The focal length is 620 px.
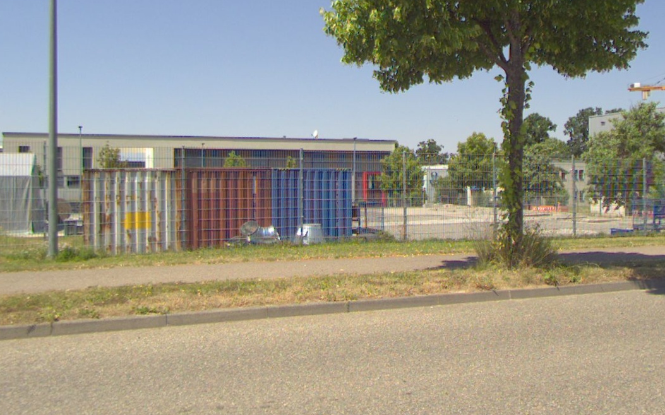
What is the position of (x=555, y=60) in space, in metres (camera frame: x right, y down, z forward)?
(3.60, -2.27, 9.76)

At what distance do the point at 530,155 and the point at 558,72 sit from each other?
4753cm

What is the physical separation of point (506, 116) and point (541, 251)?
6.12 feet

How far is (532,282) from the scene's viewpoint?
7724 mm

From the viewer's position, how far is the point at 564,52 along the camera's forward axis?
9.55 meters

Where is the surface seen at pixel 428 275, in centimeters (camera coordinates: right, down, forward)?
(122, 83, 787)

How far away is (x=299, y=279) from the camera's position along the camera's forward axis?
25.3 feet

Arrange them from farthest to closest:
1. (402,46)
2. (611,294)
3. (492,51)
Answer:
(492,51)
(402,46)
(611,294)

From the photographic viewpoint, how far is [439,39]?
870cm

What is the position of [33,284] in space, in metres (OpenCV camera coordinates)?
(-3.72, 0.92, 8.00)

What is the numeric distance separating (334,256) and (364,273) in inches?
117

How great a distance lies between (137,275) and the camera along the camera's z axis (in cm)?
887

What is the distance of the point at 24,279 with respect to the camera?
27.9 feet

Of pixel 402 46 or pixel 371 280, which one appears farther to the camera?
pixel 402 46

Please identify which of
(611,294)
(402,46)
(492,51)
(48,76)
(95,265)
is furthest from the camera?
(48,76)

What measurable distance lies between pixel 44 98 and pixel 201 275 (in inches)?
186

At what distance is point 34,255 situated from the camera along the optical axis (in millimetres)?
10740

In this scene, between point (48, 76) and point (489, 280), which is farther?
point (48, 76)

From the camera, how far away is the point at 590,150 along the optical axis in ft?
151

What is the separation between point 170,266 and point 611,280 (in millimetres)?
6429

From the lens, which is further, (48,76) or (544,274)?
(48,76)

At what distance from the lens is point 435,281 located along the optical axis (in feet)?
24.7

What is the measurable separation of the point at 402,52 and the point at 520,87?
175cm
